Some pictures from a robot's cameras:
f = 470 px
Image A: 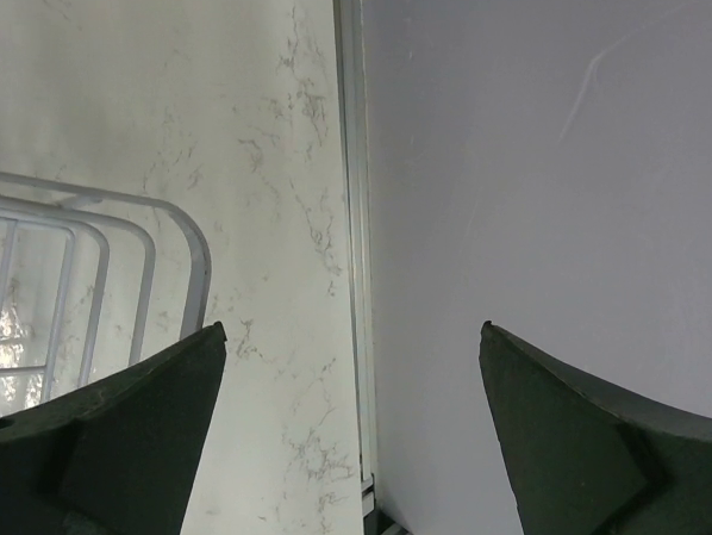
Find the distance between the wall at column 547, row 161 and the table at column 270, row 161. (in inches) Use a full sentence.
Taking depth into account, the wall at column 547, row 161 and the table at column 270, row 161 are 6.8 inches apart.

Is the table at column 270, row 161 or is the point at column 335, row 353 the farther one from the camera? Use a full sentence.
As for the table at column 270, row 161 and the point at column 335, row 353, the farther away is the point at column 335, row 353.

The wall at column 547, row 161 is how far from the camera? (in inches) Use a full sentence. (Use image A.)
The depth at the wall at column 547, row 161 is 11.6 inches.

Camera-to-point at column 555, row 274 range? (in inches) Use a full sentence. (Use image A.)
Relative to the camera, the point at column 555, row 274 sits at a depth of 12.1 inches.

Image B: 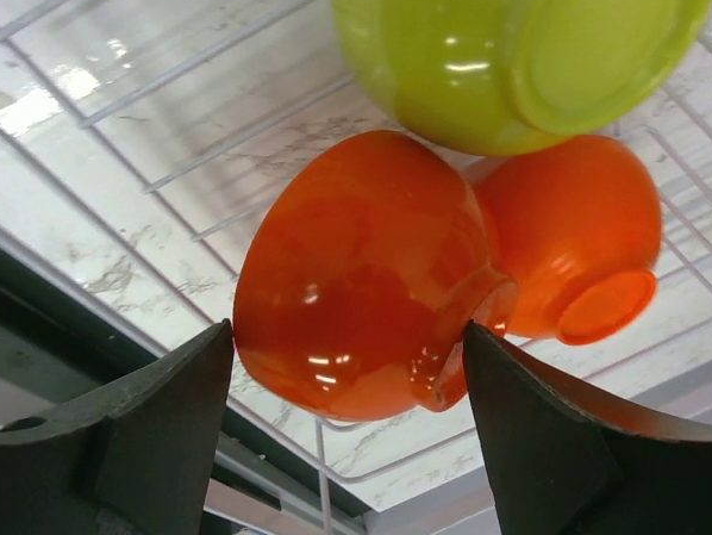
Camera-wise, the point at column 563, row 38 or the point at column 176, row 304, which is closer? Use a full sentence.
Of the point at column 563, row 38 and the point at column 176, row 304, the shallower in depth is the point at column 563, row 38.

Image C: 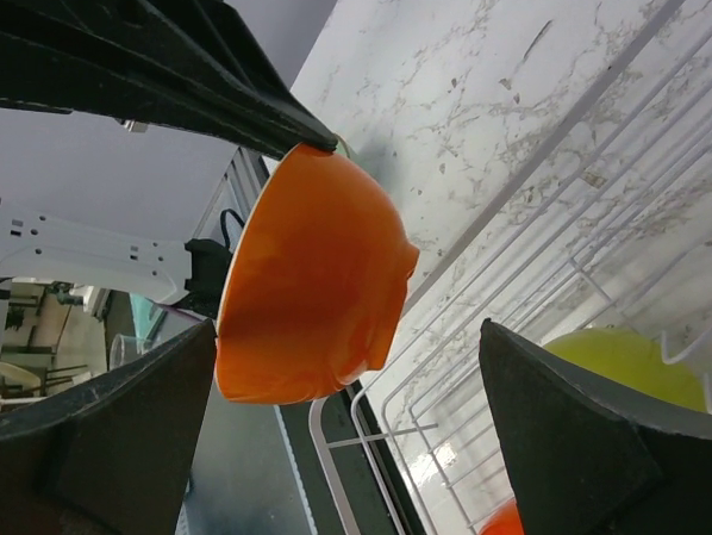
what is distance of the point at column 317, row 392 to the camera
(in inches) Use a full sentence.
The point at column 317, row 392 is at a depth of 6.7 inches.

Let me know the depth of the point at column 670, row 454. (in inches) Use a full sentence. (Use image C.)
The camera's distance to the point at column 670, row 454 comes out to 2.4 inches.

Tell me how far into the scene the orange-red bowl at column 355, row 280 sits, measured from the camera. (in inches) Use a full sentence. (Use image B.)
The orange-red bowl at column 355, row 280 appears at a camera distance of 5.0 inches.

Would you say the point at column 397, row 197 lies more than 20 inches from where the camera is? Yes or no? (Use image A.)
No

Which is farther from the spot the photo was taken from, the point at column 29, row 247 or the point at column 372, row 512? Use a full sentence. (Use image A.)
Seen from the camera, of the point at column 29, row 247 and the point at column 372, row 512 the further one is the point at column 372, row 512.

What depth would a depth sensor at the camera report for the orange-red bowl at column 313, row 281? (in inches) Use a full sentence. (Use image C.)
The depth at the orange-red bowl at column 313, row 281 is 6.1 inches.

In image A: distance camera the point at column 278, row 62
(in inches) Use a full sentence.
Relative to the camera, the point at column 278, row 62 sits at a depth of 10.9 inches.

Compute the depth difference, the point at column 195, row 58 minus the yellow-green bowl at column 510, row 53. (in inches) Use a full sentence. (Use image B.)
Along the optical axis, the point at column 195, row 58 is offset behind the yellow-green bowl at column 510, row 53 by 2.3 inches.

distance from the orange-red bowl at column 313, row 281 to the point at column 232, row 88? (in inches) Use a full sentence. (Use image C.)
Taking depth into account, the orange-red bowl at column 313, row 281 and the point at column 232, row 88 are 2.9 inches apart.

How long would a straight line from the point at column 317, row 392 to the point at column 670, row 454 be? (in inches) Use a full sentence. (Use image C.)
As the crow flies, the point at column 317, row 392 to the point at column 670, row 454 is 4.9 inches.

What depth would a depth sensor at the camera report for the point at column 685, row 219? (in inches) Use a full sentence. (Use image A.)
The depth of the point at column 685, row 219 is 9.8 inches.

